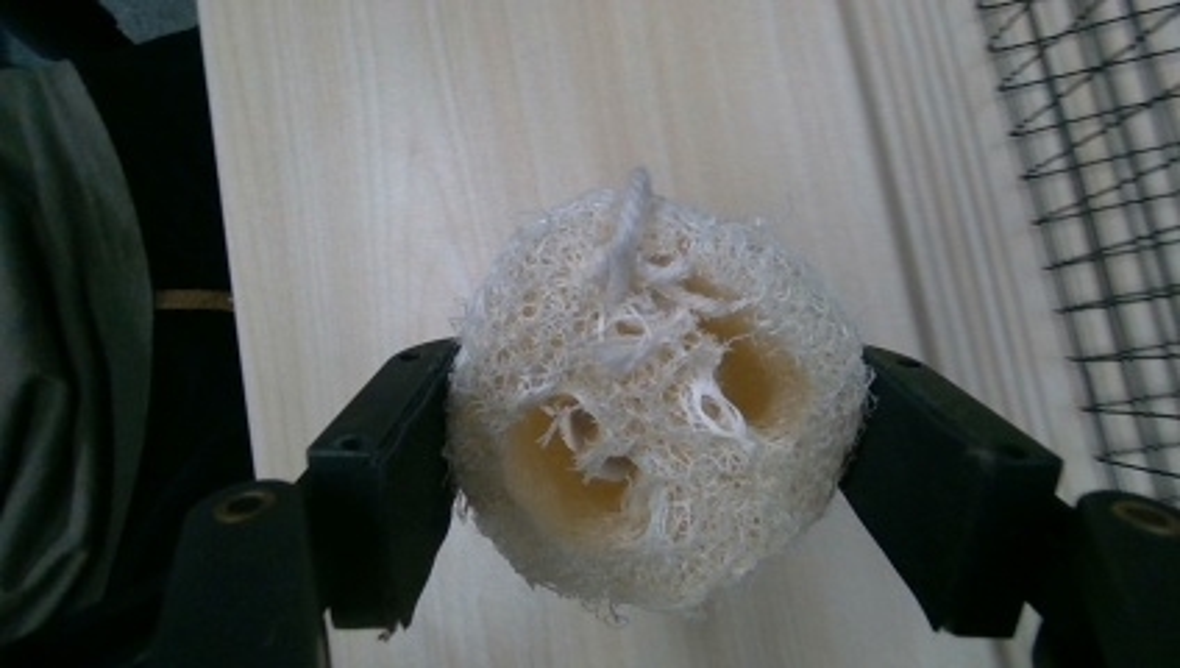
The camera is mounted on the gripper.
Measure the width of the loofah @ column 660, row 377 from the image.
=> 5.8cm
